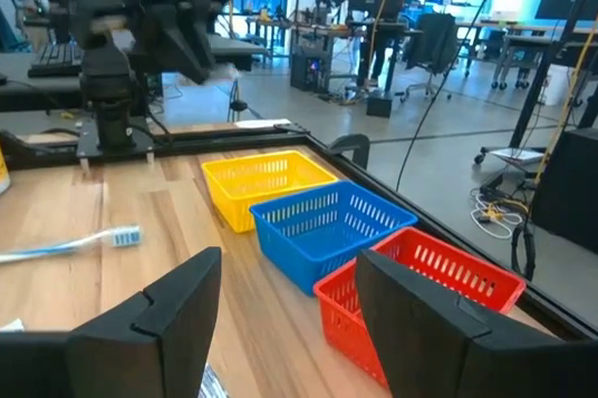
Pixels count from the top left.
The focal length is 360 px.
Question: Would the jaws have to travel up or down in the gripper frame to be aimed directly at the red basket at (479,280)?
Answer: down

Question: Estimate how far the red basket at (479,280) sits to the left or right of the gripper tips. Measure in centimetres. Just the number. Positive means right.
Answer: 18.5

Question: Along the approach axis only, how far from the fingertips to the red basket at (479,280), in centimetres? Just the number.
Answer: 18.3

